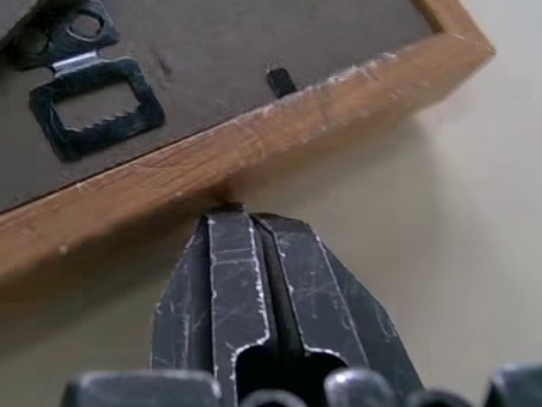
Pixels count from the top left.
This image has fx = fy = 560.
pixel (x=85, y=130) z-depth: 0.098 m
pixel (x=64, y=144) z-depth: 0.096 m
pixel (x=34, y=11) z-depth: 0.103 m
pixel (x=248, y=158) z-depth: 0.104 m
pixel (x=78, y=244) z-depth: 0.088 m
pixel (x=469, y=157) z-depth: 0.155 m
